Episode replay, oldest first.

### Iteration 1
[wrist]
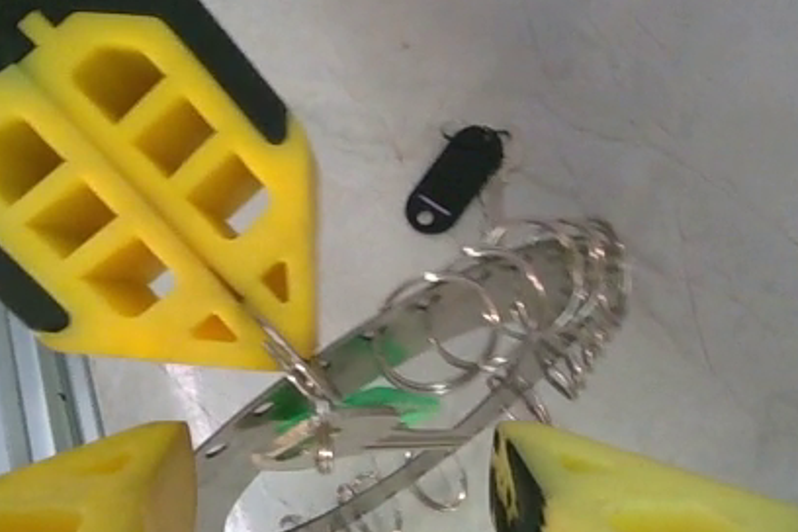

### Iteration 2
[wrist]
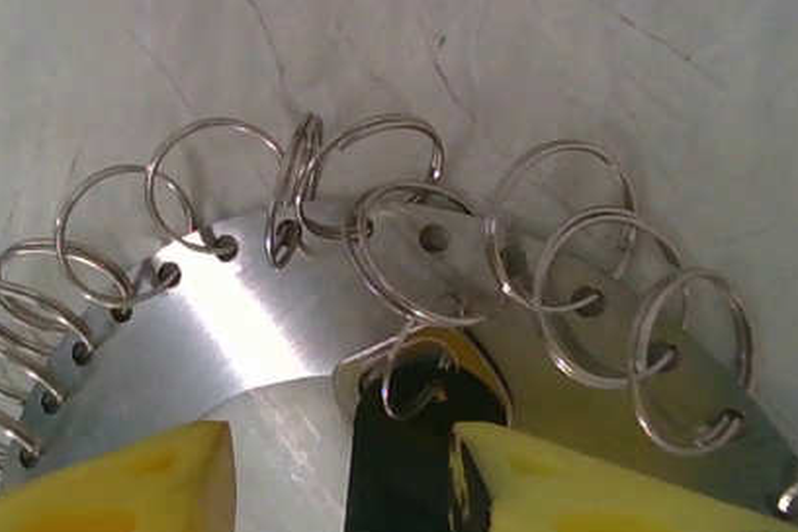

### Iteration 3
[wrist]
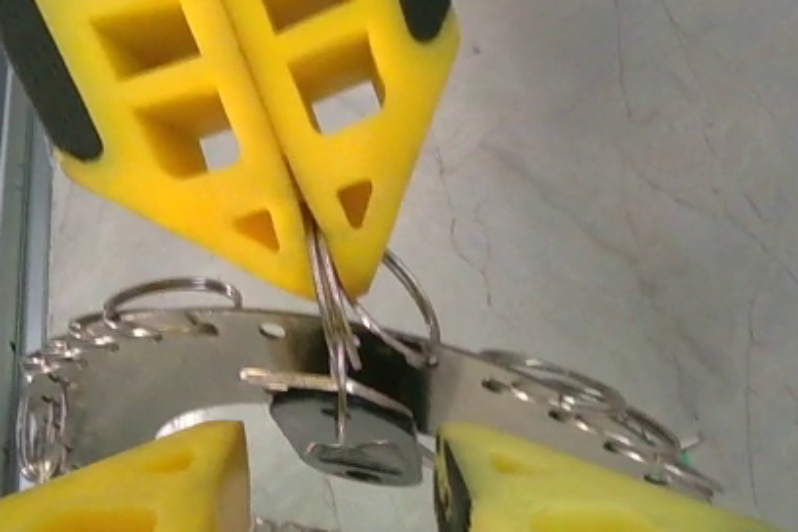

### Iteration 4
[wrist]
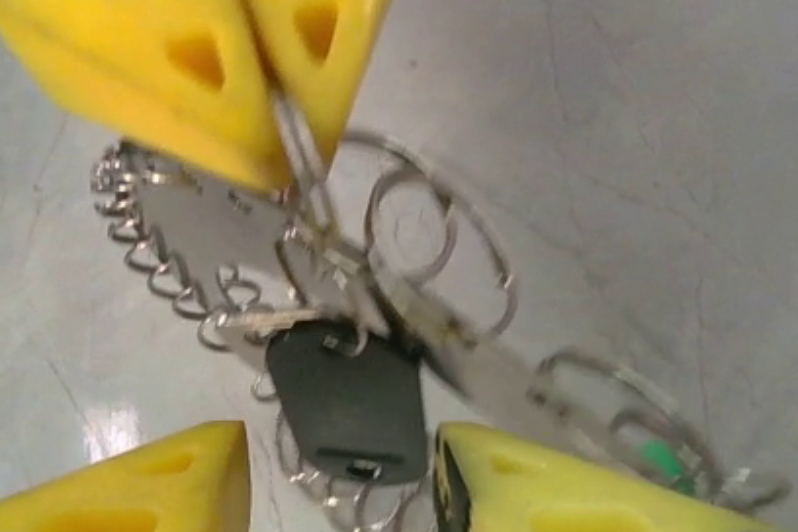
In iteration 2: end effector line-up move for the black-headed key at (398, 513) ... right by 0.3 inches, down by 0.8 inches
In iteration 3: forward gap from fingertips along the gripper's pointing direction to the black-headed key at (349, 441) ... 1.0 inches
